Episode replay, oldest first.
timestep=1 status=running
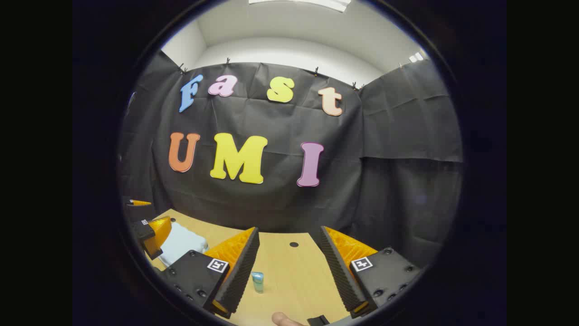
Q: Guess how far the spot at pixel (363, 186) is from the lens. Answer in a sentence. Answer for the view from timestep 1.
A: From the lens, the spot at pixel (363, 186) is about 108.1 centimetres away.
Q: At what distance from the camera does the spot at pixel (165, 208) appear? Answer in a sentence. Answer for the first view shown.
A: Relative to the camera, the spot at pixel (165, 208) sits at a depth of 76.9 centimetres.
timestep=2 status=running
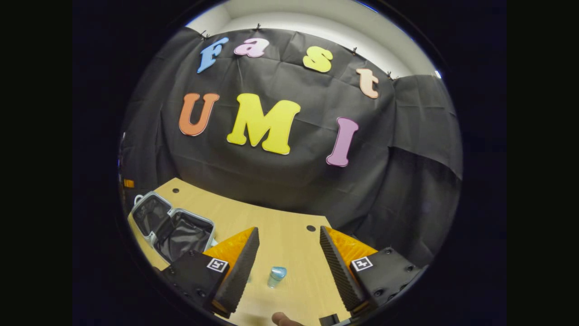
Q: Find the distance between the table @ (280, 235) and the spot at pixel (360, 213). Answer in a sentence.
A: A string stretched from the table @ (280, 235) to the spot at pixel (360, 213) would measure 70.9 centimetres.
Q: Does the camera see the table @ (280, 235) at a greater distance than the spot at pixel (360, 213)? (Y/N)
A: N
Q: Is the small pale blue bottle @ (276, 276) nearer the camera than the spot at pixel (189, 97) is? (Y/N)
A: Y
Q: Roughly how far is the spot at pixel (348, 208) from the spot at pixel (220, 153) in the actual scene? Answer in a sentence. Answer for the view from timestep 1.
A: The direct distance between the spot at pixel (348, 208) and the spot at pixel (220, 153) works out to 100.3 centimetres.
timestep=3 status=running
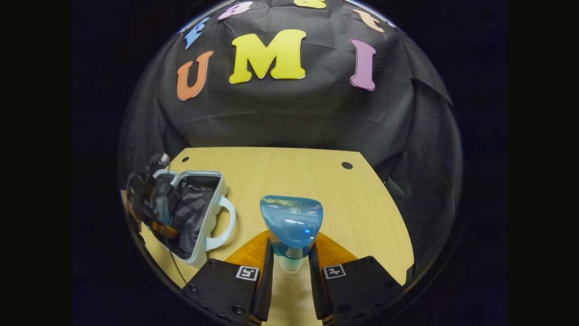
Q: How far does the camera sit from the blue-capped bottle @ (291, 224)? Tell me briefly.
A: The scene depth at the blue-capped bottle @ (291, 224) is 8.4 centimetres.
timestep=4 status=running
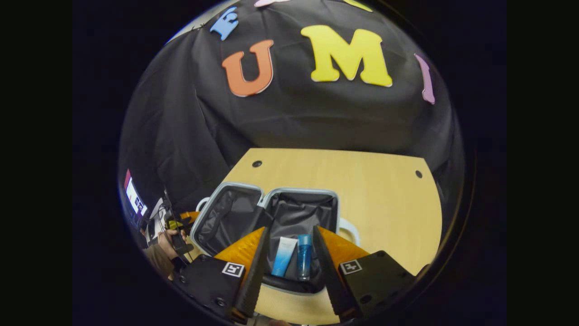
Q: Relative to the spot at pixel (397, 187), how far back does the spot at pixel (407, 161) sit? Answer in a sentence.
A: The front-to-back separation from the spot at pixel (397, 187) back to the spot at pixel (407, 161) is 7.6 centimetres.
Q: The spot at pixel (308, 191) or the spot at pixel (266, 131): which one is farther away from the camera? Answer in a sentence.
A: Of the two, the spot at pixel (308, 191) and the spot at pixel (266, 131), the farther is the spot at pixel (266, 131).
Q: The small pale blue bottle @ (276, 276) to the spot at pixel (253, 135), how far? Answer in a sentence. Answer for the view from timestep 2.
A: The distance of the small pale blue bottle @ (276, 276) from the spot at pixel (253, 135) is about 70.3 centimetres.
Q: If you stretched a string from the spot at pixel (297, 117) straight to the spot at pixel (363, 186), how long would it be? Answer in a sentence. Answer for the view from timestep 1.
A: In the real scene, the spot at pixel (297, 117) and the spot at pixel (363, 186) are separated by 77.8 centimetres, point to point.
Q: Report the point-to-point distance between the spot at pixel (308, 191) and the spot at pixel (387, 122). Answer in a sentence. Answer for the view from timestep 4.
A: In the real scene, the spot at pixel (308, 191) and the spot at pixel (387, 122) are separated by 55.1 centimetres, point to point.
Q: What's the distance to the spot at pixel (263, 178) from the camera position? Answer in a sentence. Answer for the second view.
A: From where the picture was taken, the spot at pixel (263, 178) is about 81.3 centimetres away.
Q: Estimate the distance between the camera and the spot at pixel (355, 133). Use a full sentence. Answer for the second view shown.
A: The distance between the camera and the spot at pixel (355, 133) comes out to 79.5 centimetres.
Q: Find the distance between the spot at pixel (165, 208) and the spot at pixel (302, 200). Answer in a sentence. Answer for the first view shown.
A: Taking depth into account, the spot at pixel (165, 208) and the spot at pixel (302, 200) are 98.9 centimetres apart.
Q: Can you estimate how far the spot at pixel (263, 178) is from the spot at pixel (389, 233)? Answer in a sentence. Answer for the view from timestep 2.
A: The actual distance between the spot at pixel (389, 233) and the spot at pixel (263, 178) is close to 103.6 centimetres.
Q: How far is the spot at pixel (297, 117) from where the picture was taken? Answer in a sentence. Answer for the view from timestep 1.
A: Seen from the camera, the spot at pixel (297, 117) lies at a depth of 90.5 centimetres.
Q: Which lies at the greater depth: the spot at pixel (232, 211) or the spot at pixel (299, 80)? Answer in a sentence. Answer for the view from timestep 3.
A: As for the spot at pixel (232, 211) and the spot at pixel (299, 80), the farther away is the spot at pixel (299, 80).
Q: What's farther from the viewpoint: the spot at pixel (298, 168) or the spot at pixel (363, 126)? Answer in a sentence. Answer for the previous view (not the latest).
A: For the spot at pixel (298, 168) versus the spot at pixel (363, 126), the deeper object is the spot at pixel (363, 126).
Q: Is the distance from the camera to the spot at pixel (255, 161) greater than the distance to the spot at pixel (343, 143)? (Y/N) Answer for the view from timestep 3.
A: N
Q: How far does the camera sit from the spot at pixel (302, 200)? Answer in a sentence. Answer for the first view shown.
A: The scene depth at the spot at pixel (302, 200) is 96.0 centimetres.
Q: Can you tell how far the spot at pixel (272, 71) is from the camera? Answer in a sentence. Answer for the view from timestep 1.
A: From where the picture was taken, the spot at pixel (272, 71) is about 82.8 centimetres away.
